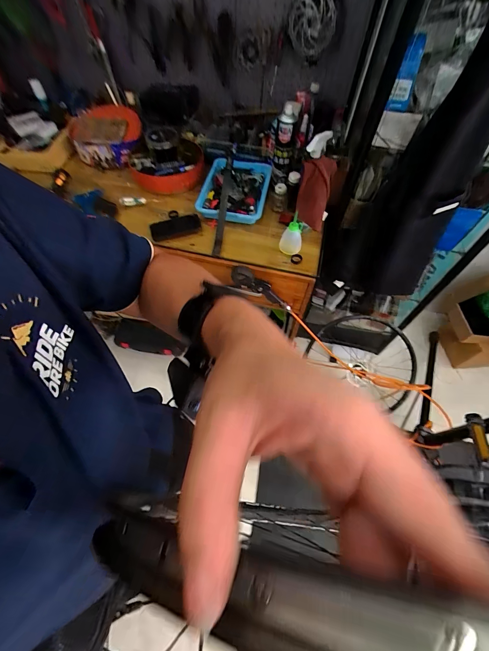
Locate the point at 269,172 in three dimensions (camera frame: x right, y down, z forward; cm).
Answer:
(9.3, -55.9, 105.6)

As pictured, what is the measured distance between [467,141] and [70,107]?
1.466 metres

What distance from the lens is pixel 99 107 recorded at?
1244 millimetres

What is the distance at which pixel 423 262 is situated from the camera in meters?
1.063

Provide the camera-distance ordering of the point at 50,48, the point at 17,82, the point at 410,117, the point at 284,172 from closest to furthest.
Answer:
the point at 410,117 < the point at 284,172 < the point at 50,48 < the point at 17,82

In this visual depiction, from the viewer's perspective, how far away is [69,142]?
1106 mm

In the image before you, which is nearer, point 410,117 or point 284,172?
point 410,117

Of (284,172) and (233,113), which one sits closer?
(284,172)

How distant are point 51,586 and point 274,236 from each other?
96.5 cm

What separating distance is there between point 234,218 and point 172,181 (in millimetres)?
297

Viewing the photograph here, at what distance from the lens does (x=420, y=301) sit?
132.0 cm

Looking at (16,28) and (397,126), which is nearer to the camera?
(397,126)

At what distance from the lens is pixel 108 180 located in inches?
45.12

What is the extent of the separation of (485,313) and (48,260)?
2011mm

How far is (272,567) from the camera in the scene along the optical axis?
97mm

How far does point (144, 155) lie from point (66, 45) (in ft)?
1.702

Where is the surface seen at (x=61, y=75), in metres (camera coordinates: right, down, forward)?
(-0.760, -1.037, 1.198)

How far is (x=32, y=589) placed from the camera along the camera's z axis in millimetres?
210

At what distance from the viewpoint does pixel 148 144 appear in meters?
1.084

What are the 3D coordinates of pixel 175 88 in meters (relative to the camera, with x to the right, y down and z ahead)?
(-0.270, -0.925, 1.125)

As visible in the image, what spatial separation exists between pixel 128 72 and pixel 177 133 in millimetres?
337

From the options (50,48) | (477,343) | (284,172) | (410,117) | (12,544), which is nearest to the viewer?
(12,544)

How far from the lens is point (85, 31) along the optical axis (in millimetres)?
1061
